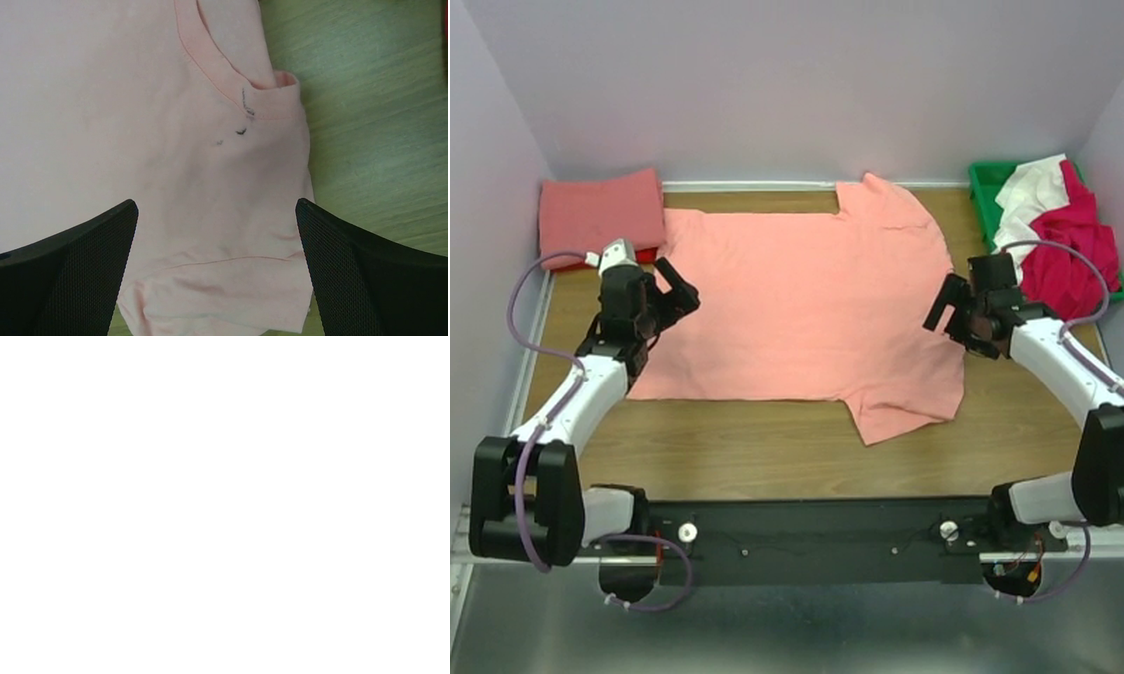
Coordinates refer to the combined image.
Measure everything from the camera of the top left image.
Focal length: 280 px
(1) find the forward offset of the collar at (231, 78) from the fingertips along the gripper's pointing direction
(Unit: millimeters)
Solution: 106
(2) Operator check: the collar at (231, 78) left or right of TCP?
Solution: right
